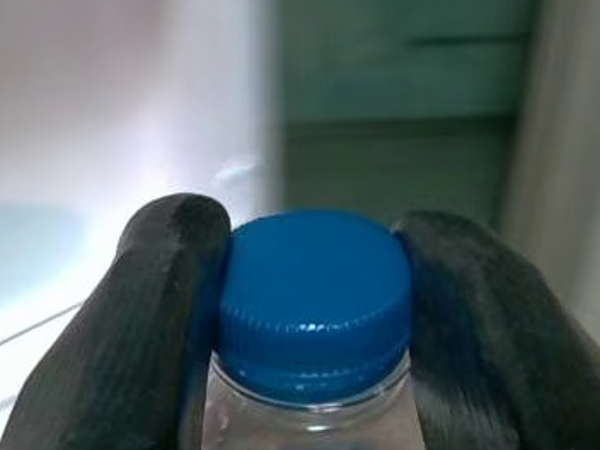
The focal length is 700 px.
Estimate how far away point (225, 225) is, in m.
0.10
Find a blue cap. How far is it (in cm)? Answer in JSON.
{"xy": [312, 288], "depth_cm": 8.6}
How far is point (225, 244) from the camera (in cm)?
9.3
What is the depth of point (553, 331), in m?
0.07
